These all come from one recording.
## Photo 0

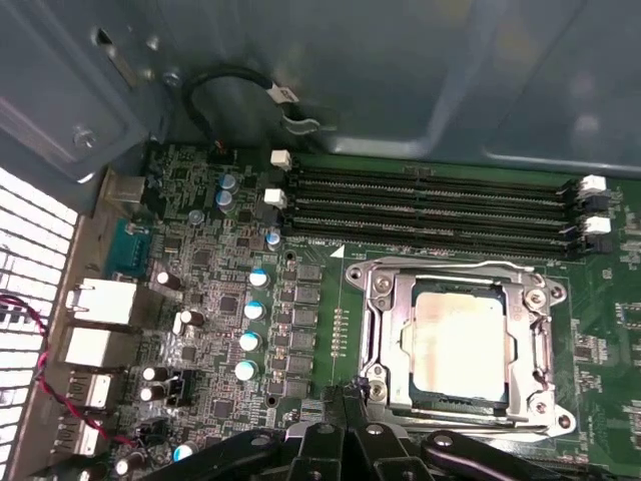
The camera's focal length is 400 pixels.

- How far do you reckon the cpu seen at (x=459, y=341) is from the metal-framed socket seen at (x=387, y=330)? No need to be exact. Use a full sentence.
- The estimated distance from the metal-framed socket seen at (x=387, y=330) to the cpu seen at (x=459, y=341) is 3 cm.
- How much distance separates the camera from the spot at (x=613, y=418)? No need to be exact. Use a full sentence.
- From the viewpoint of this photo, the spot at (x=613, y=418) is 17 cm away.
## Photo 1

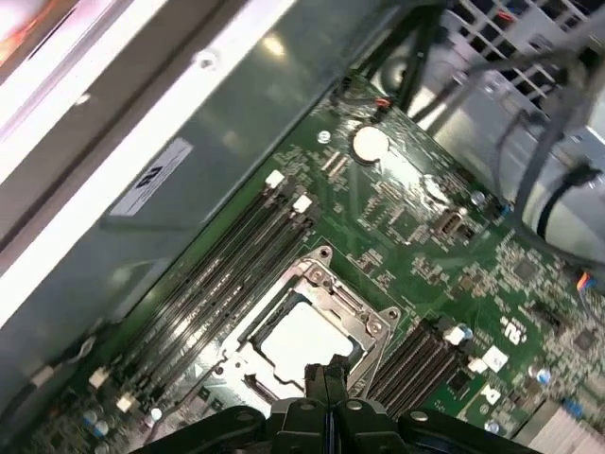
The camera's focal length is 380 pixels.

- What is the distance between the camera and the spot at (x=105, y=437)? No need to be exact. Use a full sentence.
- The z-distance from the camera to the spot at (x=105, y=437) is 22 cm.
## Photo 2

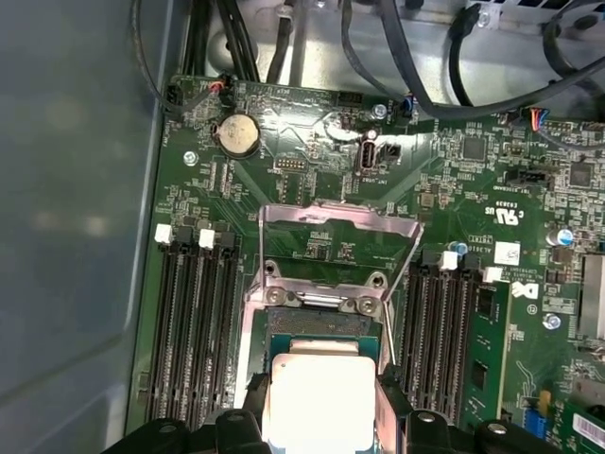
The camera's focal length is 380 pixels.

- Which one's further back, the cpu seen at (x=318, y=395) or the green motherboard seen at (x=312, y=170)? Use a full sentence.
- Of the cpu seen at (x=318, y=395) and the green motherboard seen at (x=312, y=170), the more distant from the viewpoint is the green motherboard.
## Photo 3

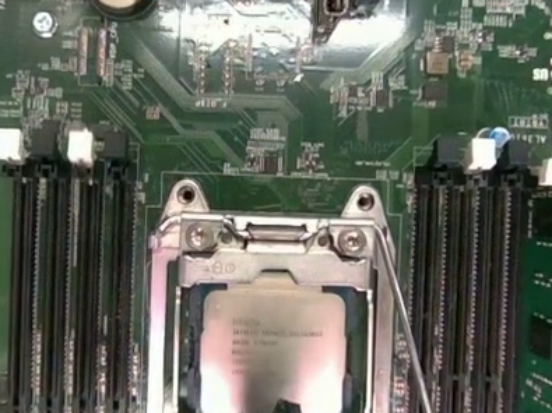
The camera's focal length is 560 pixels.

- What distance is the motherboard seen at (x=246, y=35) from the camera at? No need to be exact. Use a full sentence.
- The estimated depth of the motherboard seen at (x=246, y=35) from the camera is 18 cm.
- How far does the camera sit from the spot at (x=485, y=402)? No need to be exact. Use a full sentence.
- The scene depth at the spot at (x=485, y=402) is 18 cm.
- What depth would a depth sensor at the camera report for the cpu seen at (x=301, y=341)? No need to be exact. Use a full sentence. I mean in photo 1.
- The camera is separated from the cpu seen at (x=301, y=341) by 22 cm.
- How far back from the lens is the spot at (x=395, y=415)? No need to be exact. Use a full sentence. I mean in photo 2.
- The distance from the camera to the spot at (x=395, y=415) is 12 cm.
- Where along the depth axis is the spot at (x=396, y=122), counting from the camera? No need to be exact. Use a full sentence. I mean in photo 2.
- Along the camera's viewing axis, the spot at (x=396, y=122) is 20 cm out.
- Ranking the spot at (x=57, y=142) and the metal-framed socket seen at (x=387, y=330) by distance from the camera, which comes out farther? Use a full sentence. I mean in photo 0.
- Of the spot at (x=57, y=142) and the metal-framed socket seen at (x=387, y=330), the camera is farther from the metal-framed socket seen at (x=387, y=330).
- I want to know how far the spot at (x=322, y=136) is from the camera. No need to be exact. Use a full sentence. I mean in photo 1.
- The z-distance from the camera to the spot at (x=322, y=136) is 23 cm.
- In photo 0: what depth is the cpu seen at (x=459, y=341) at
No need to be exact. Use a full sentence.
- The cpu seen at (x=459, y=341) sits 17 cm from the camera.
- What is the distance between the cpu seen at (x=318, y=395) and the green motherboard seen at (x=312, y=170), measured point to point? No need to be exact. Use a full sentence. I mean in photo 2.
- The green motherboard seen at (x=312, y=170) lies at a distance from the cpu seen at (x=318, y=395) of about 11 cm.
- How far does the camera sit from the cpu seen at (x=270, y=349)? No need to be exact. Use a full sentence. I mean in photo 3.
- Measured from the camera, the cpu seen at (x=270, y=349) is 17 cm away.
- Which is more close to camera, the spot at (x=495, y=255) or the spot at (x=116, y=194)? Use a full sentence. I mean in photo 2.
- In the depth comparison of the spot at (x=495, y=255) and the spot at (x=116, y=194), the closer one is the spot at (x=116, y=194).
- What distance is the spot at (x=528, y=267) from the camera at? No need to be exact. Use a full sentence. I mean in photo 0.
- Along the camera's viewing axis, the spot at (x=528, y=267) is 19 cm out.
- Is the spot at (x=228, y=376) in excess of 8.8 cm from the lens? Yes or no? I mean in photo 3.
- Yes
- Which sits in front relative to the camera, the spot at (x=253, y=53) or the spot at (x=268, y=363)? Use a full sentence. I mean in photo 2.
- Of the spot at (x=253, y=53) and the spot at (x=268, y=363), the shallower in depth is the spot at (x=268, y=363).
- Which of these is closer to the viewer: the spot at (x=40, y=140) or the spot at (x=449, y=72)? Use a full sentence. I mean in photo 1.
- Between the spot at (x=449, y=72) and the spot at (x=40, y=140), the nearer to the camera turns out to be the spot at (x=40, y=140).
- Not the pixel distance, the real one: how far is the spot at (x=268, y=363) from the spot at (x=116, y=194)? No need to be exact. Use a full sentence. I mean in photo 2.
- A straight line from the spot at (x=268, y=363) to the spot at (x=116, y=194) would be 10 cm long.
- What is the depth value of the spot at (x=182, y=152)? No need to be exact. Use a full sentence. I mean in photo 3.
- Along the camera's viewing axis, the spot at (x=182, y=152) is 17 cm out.
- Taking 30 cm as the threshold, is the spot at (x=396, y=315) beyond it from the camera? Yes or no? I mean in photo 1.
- No
